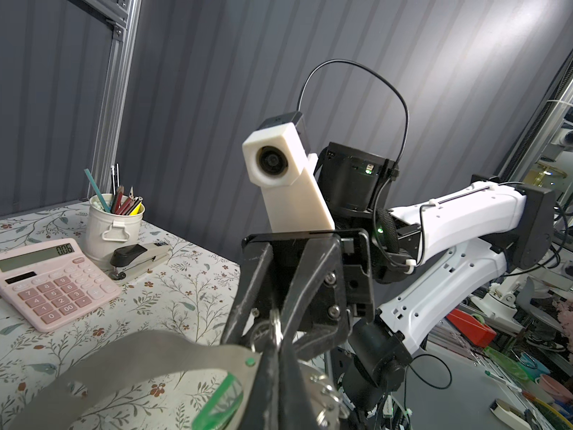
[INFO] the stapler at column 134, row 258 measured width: 6 cm.
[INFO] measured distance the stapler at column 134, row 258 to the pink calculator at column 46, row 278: 12 cm.
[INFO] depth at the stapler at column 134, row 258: 46 cm.
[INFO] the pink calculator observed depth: 38 cm.
